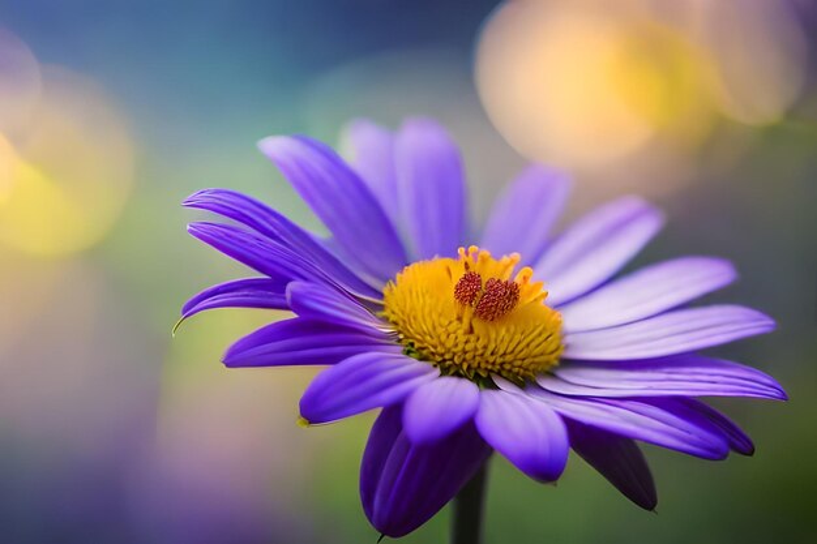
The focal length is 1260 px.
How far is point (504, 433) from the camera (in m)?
0.09
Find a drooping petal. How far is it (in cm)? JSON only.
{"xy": [662, 380], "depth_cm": 10.1}
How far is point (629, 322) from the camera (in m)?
0.11
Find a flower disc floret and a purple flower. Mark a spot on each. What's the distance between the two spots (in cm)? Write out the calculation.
Flower disc floret: at (475, 316), depth ≈ 10.6 cm
Purple flower: at (475, 324), depth ≈ 10.5 cm
Offset across the image ≈ 0.1 cm
Depth offset = 10.6 − 10.5 = 0.1 cm
Straight-line distance = √(offset across the image² + depth offset²) = √(0.1² + 0.1²) = 0.1 cm
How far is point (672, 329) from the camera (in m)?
0.11
